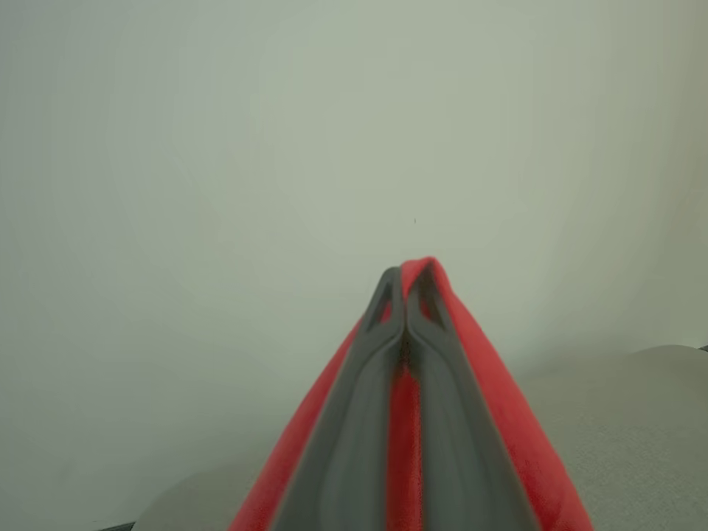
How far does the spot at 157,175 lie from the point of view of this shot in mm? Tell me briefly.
I'd say 544 mm.
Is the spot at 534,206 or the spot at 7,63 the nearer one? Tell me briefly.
the spot at 7,63
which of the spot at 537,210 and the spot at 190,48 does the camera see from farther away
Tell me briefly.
The spot at 537,210 sits farther back.
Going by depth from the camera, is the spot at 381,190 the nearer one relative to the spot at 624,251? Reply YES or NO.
YES.
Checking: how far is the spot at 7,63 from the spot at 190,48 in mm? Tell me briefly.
212 mm
